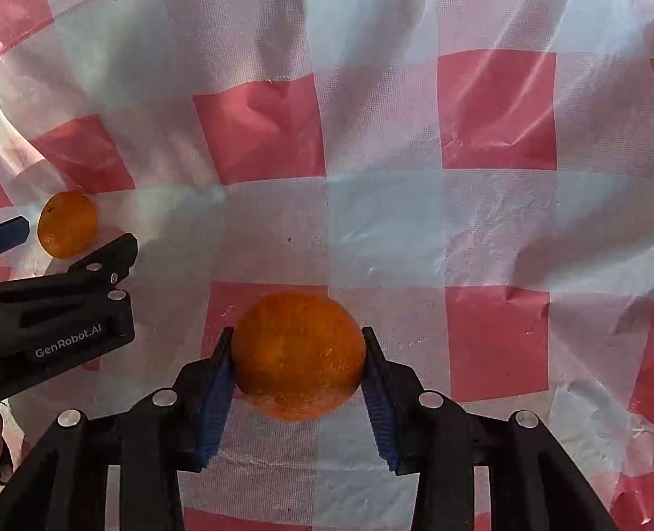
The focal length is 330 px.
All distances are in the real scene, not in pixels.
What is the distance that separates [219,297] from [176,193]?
71 millimetres

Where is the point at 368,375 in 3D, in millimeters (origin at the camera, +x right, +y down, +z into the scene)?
(13, 34, 100)

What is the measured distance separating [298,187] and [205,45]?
0.087 metres

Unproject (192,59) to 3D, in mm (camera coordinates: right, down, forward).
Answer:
(-62, -98, 125)

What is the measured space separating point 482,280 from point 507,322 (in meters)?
0.024

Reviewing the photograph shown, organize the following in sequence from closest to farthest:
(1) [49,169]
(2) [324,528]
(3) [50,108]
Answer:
(2) [324,528]
(3) [50,108]
(1) [49,169]

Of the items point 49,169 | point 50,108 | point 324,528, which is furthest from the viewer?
point 49,169

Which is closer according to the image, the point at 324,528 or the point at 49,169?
the point at 324,528

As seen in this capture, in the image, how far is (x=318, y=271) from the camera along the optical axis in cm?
15.1

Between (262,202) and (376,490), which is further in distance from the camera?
(262,202)

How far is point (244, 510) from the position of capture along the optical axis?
10.4cm

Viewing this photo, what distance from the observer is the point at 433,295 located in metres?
0.145

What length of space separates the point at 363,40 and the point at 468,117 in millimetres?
59

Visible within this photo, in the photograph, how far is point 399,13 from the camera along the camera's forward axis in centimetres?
10.6

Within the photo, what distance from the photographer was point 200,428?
0.229ft

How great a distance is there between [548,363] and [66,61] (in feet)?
0.948

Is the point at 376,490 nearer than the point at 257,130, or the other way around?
the point at 376,490

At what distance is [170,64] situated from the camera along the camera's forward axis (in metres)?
0.125

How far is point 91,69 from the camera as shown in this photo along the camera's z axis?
0.116 meters

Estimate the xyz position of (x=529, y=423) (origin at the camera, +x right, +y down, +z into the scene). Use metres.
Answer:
(0.052, 0.040, 0.065)

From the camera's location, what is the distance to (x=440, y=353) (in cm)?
13.4

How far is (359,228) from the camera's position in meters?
0.159

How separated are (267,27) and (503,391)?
0.191 m
